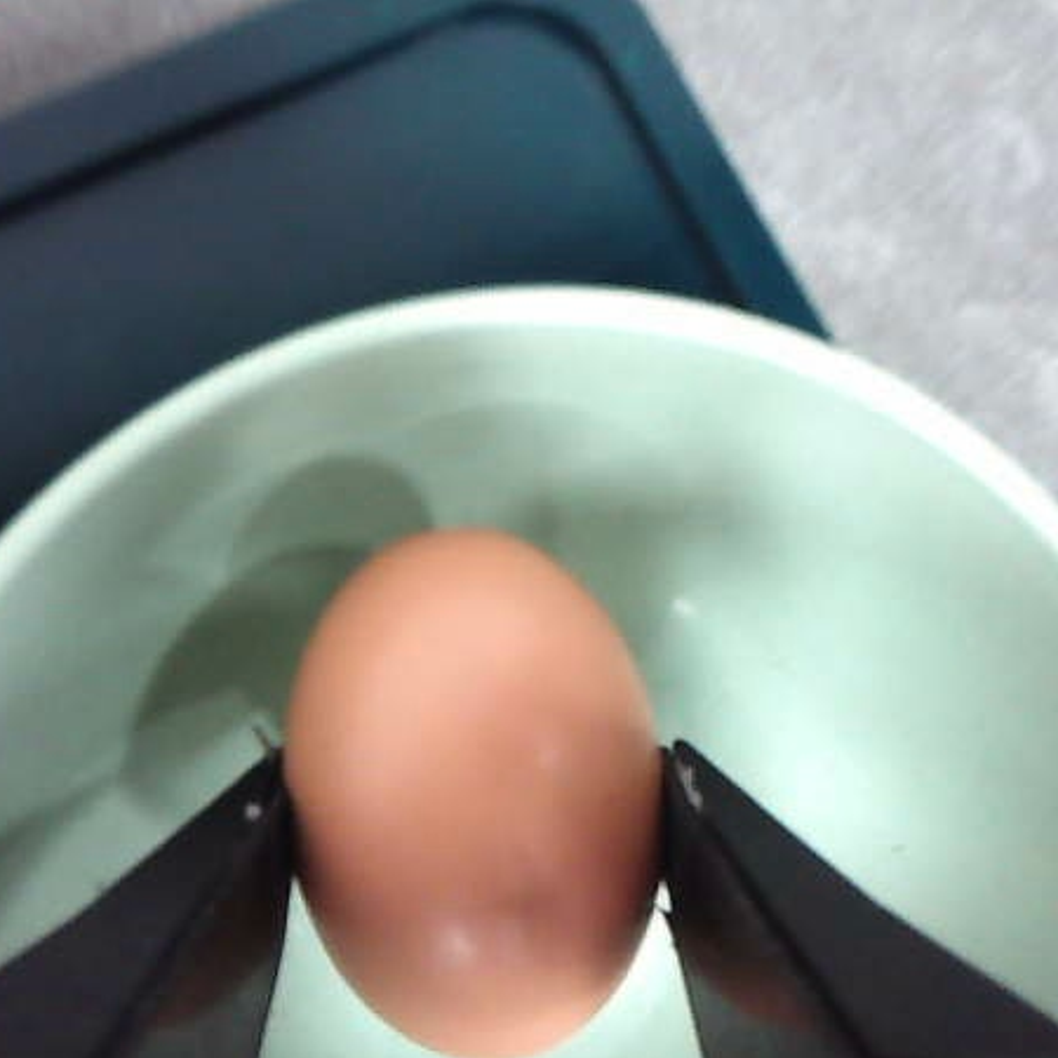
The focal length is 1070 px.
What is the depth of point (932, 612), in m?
0.124
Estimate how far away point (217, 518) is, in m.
0.123
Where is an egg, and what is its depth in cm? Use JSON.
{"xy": [476, 760], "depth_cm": 10.7}
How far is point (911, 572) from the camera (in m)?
0.123
